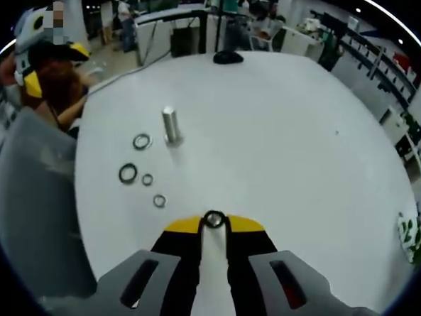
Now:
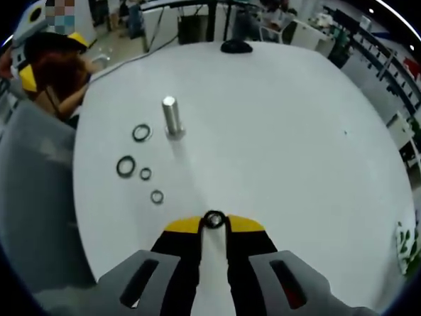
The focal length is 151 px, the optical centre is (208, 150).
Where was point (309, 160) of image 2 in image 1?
[303, 159]
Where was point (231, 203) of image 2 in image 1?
[231, 204]
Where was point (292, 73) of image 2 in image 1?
[283, 80]
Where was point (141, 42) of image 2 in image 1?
[135, 56]
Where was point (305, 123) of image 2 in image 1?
[297, 126]
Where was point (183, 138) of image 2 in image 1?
[182, 145]
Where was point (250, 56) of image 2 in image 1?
[242, 66]
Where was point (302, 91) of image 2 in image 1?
[293, 96]
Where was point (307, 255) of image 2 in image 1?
[310, 251]
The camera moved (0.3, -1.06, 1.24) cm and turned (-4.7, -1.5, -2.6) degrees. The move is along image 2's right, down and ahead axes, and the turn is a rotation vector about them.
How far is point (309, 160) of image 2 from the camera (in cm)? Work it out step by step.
In image 1: (303, 159)
Lens distortion: too large to triangulate
Depth by eye ≈ 22.2 cm
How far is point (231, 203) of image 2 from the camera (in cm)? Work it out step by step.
In image 1: (231, 204)
Lens distortion: small
Corrected for the turn = (231, 204) rotated by (4.7, 1.5, 2.6) degrees = (232, 192)
Shift in y = 192 - 203 = -11 px
Pixels from centre = 192 - 150 = 42 px
Depth = (focal length × move down - pixels from centre × move ahead) / shift = (151 × (-1.06) - 42 × 1.24) / (-11) = (-160.06 - 52.08) / (-11) = -212.14 / (-11) = 19.3 cm
